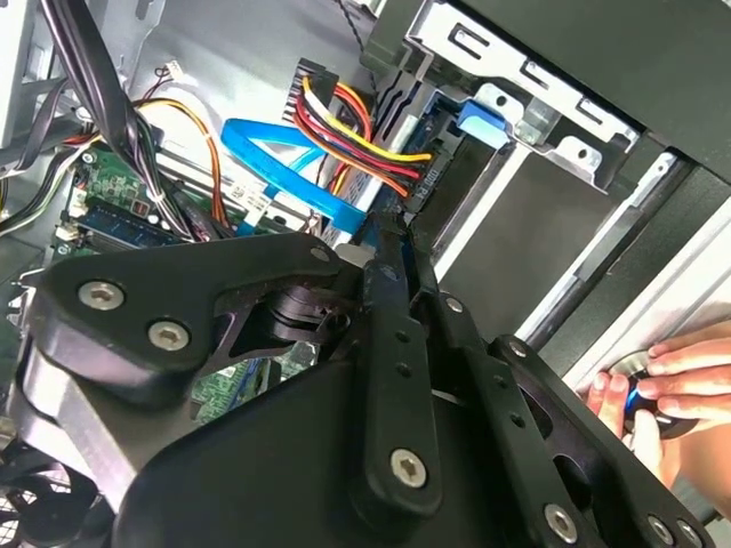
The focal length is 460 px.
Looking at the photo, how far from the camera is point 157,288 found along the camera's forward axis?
76 millimetres

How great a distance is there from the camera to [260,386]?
32.1 cm

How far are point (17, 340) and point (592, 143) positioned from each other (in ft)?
1.307

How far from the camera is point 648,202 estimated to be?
15.5cm

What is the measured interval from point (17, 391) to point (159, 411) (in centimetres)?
2.5

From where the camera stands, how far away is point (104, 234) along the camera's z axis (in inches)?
11.10

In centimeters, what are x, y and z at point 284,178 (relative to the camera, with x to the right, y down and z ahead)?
(-2.7, -3.2, 15.6)

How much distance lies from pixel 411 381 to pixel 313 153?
0.188m

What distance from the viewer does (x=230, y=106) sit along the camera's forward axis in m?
0.290

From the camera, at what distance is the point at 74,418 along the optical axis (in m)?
0.065

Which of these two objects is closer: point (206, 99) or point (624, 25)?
point (624, 25)

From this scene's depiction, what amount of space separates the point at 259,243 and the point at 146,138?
157mm

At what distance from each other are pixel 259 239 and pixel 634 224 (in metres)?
0.130

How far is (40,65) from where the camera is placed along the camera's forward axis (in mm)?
250

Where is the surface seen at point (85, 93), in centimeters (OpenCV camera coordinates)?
(-10.7, -6.9, 17.2)

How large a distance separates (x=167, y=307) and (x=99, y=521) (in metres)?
0.339

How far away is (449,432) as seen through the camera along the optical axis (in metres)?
0.082

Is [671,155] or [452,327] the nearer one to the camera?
[452,327]

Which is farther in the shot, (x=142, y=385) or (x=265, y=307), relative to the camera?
(x=265, y=307)

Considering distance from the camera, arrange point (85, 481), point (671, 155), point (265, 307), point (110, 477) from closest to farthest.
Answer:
1. point (110, 477)
2. point (265, 307)
3. point (671, 155)
4. point (85, 481)

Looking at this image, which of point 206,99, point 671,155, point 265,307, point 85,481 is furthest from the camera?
point 85,481

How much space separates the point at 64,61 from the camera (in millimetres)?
163

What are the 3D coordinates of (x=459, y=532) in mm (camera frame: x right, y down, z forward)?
(14, 37, 64)
